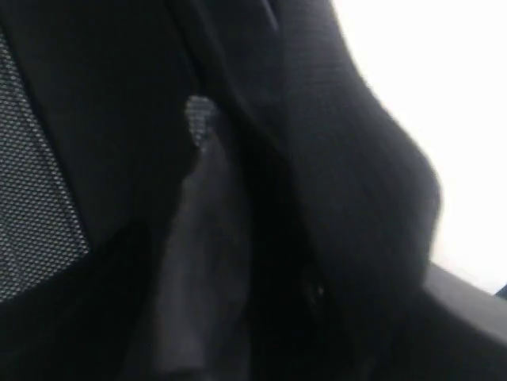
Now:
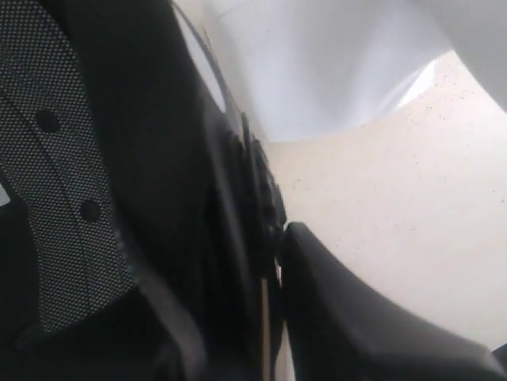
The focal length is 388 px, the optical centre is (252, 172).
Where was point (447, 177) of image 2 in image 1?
out of view
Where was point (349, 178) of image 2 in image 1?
[393, 37]
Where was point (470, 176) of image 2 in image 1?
out of view
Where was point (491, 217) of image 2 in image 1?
out of view
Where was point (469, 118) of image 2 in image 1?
out of view
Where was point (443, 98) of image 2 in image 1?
out of view
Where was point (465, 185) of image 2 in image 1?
out of view
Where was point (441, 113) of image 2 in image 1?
out of view
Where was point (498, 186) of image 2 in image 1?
out of view
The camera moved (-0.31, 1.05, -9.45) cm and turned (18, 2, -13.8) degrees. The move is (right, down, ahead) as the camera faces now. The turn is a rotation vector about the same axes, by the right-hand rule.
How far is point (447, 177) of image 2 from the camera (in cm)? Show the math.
In image 1: out of view, so can't triangulate
Depth ≈ 35.5 cm
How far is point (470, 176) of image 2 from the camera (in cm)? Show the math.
In image 1: out of view, so can't triangulate
Depth ≈ 36.2 cm
